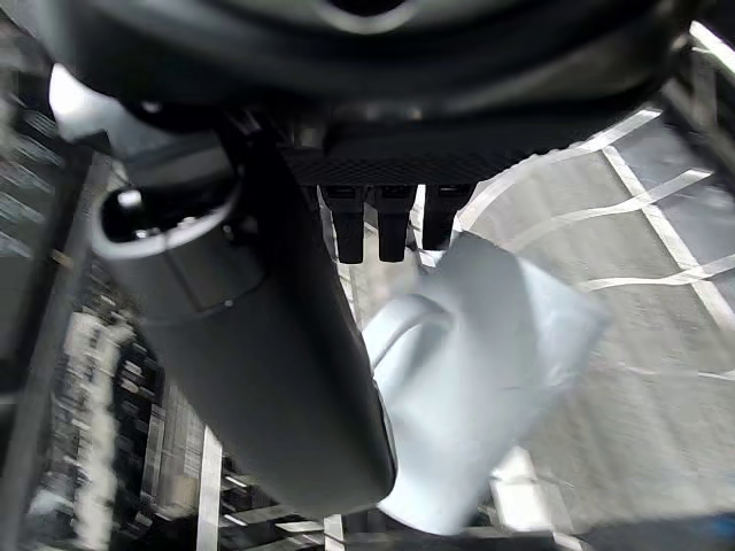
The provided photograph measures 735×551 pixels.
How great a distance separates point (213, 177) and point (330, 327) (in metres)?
0.03

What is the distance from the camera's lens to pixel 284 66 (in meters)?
0.04

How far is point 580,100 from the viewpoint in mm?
47

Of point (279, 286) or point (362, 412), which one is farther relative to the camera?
point (362, 412)

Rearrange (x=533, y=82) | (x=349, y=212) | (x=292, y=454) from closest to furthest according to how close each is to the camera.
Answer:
1. (x=533, y=82)
2. (x=292, y=454)
3. (x=349, y=212)

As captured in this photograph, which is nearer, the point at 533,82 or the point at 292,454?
the point at 533,82

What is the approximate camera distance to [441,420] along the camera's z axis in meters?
0.15

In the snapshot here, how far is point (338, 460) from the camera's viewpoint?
7.7 centimetres

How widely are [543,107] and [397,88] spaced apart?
0.067 feet

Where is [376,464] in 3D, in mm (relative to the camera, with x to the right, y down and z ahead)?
(1, 46, 87)

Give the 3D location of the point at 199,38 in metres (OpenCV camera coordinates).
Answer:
(-0.020, -0.027, 0.039)

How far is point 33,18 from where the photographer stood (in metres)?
0.04

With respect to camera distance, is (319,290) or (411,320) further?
(411,320)

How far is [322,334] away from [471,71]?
0.04m

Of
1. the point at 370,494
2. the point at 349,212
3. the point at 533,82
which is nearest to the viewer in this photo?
the point at 533,82

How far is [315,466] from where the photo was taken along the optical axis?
7.5cm

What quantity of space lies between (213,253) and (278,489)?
0.198 ft

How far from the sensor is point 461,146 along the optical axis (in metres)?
0.06

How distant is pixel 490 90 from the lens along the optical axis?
0.04 meters

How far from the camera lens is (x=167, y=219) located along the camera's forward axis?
0.158 ft

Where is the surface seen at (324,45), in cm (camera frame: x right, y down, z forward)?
(-0.6, -2.7, 4.0)

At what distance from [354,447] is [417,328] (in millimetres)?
80

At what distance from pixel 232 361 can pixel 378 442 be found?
4.7 cm
